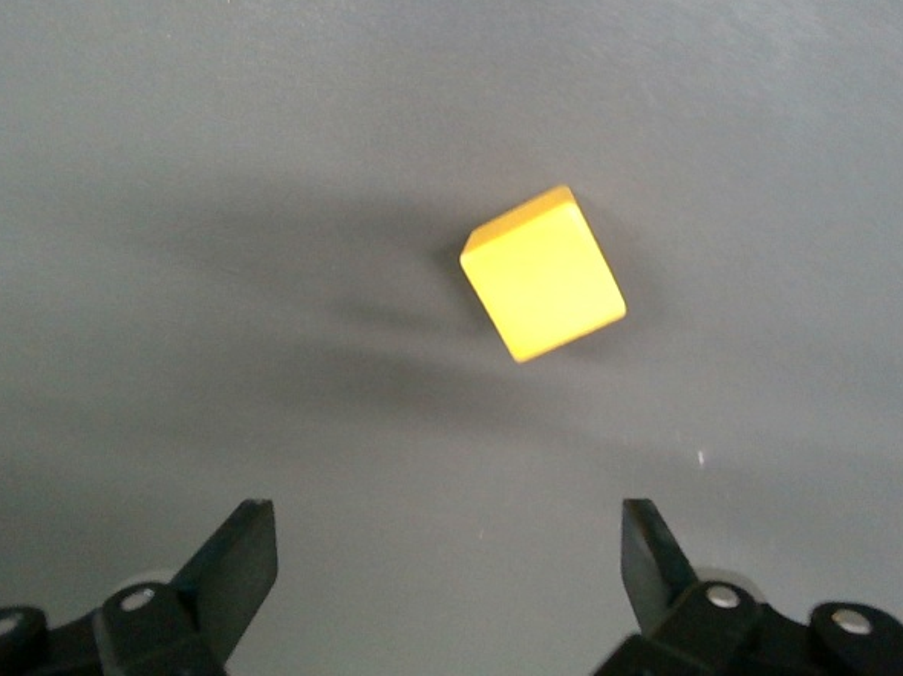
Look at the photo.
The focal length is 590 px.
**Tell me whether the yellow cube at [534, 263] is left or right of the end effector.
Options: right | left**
right

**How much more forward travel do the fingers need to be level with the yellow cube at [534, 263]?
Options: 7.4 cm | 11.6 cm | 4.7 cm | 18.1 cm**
7.4 cm

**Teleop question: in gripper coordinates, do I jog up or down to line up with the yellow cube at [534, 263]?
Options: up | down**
up

